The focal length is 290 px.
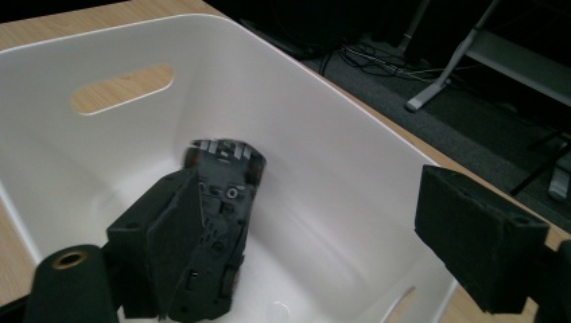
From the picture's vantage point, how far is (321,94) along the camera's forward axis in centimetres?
23.0

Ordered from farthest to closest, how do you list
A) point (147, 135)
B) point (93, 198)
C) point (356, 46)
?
1. point (356, 46)
2. point (147, 135)
3. point (93, 198)

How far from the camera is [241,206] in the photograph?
0.765 feet

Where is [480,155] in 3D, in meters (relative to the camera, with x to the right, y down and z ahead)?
(0.998, -0.030, 1.488)

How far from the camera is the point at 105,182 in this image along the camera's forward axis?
284mm

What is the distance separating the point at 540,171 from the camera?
1.275m

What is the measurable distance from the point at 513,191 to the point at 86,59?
5.451 ft

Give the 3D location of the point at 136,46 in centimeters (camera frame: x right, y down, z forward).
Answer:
(-12.1, -9.4, 23.8)

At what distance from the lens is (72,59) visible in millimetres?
212

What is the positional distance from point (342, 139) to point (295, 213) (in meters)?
0.097

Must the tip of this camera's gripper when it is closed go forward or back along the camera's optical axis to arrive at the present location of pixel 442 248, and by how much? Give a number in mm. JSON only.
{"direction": "back", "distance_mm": 30}

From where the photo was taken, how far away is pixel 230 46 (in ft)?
0.898

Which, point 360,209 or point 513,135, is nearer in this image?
point 360,209

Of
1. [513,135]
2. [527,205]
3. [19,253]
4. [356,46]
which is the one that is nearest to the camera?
[19,253]

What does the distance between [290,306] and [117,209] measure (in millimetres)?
184

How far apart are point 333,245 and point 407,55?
203.1cm

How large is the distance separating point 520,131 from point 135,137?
2075 millimetres

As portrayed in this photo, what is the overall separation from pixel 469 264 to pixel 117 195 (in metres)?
0.300

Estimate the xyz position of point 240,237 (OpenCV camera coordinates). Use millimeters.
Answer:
(-34, 58, 223)

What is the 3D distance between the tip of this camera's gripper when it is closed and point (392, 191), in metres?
0.125

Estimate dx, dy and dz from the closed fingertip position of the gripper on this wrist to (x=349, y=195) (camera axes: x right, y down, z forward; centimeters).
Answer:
(4.6, 2.3, 13.5)

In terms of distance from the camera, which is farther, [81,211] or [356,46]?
[356,46]

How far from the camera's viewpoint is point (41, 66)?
201 mm

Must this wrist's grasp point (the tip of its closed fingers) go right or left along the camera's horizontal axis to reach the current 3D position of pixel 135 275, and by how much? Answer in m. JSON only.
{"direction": "left", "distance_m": 0.040}

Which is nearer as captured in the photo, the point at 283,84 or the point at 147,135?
the point at 283,84

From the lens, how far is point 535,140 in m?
1.661

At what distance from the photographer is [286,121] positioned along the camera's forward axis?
26.7 cm
